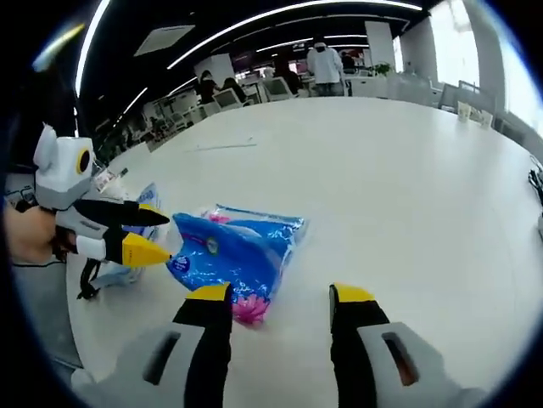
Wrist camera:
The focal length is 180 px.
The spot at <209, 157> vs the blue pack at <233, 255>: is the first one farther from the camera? Yes.
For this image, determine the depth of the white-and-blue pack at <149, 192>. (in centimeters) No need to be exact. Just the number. 28
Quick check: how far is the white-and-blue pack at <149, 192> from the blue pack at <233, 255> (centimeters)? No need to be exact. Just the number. 26
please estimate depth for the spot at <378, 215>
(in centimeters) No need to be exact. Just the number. 17
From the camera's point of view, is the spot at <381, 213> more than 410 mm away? No.
